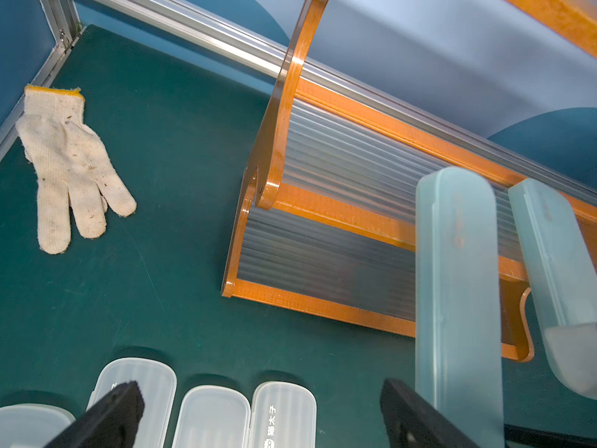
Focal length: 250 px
The white glove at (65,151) right of the gripper?
a) No
b) Yes
a
If the end effector travels 40 cm straight along where it's pointed, does it stop short of the white glove?
a) No
b) Yes
a
